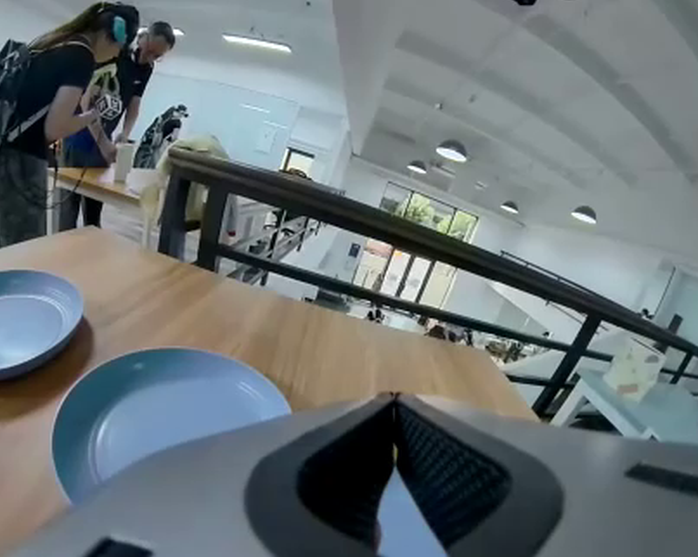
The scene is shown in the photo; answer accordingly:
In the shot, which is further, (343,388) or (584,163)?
(584,163)

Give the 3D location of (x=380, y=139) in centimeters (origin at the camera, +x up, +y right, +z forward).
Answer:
(324.2, 66.0, 554.2)

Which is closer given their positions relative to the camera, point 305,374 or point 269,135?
point 305,374

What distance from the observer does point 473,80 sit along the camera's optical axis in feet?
9.706

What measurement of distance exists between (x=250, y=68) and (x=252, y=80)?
9.03 inches

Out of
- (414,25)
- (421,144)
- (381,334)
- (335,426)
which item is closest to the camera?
(335,426)

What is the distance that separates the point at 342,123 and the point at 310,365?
4.940 meters

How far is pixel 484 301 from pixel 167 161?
6241mm

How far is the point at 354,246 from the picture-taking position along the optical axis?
5.393 meters

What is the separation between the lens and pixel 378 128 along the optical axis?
5.443m

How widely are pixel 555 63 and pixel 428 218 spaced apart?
4.217 meters

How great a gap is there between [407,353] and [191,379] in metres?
0.412

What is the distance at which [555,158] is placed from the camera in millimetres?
3702

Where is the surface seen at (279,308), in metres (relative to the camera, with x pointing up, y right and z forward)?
(-0.066, -0.152, 0.570)

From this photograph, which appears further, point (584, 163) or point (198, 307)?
point (584, 163)

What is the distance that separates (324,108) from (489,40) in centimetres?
300.4

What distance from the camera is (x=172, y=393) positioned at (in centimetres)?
28.1

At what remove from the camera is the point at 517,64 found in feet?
7.526

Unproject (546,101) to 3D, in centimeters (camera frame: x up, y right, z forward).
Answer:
(256.1, 275.1, 260.3)

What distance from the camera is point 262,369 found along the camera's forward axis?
38.5cm

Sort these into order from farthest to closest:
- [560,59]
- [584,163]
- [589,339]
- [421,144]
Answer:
[421,144]
[584,163]
[560,59]
[589,339]

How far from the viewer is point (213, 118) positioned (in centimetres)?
407.8

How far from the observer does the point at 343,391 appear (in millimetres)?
391
